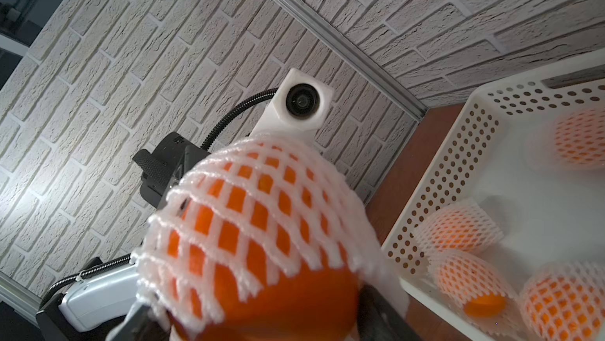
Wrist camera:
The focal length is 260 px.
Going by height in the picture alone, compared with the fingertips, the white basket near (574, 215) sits higher.
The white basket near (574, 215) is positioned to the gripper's right.
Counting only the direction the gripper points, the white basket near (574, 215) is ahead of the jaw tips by 0.178 meters.
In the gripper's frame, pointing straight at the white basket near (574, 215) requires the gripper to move down.
